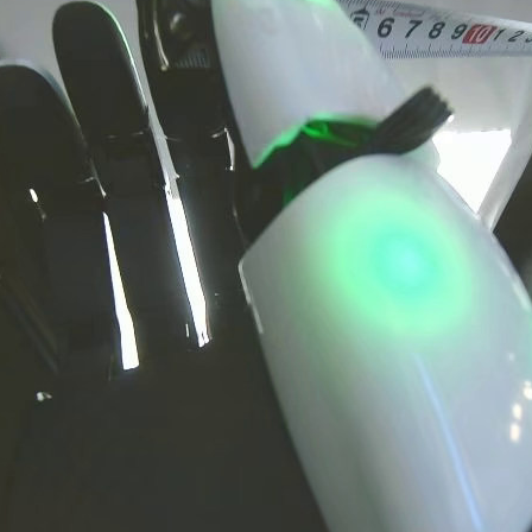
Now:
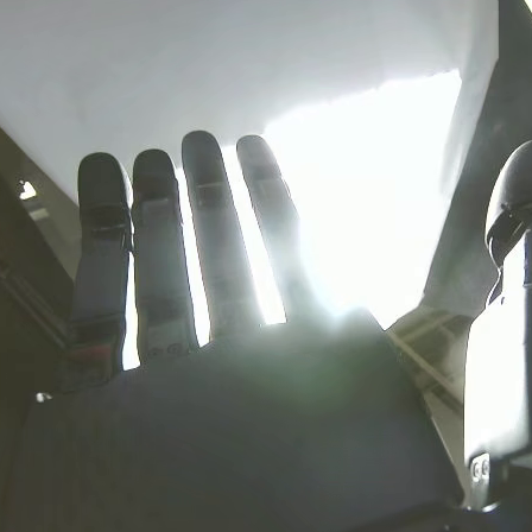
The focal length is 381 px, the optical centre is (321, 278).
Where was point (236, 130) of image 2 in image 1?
hidden
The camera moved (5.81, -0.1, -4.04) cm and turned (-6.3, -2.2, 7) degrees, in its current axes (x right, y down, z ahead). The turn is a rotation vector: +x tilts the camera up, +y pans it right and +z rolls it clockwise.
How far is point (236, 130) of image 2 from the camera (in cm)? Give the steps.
In image 1: hidden, so can't triangulate
Depth by eye: about 39.7 cm
